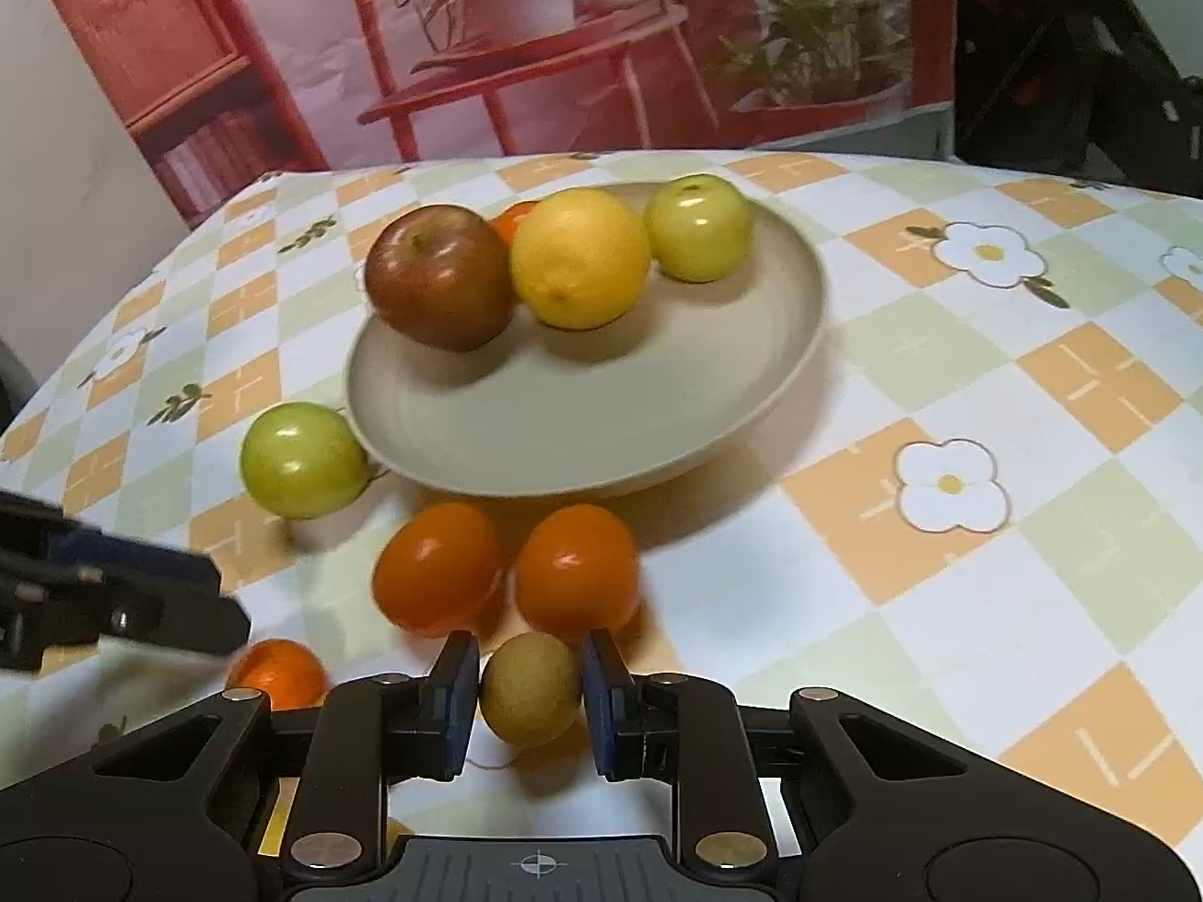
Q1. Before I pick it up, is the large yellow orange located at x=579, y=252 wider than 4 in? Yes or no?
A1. no

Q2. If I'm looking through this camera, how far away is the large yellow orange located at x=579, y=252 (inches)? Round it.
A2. That's 10 in.

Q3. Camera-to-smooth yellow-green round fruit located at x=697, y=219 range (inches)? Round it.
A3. 10 in or so.

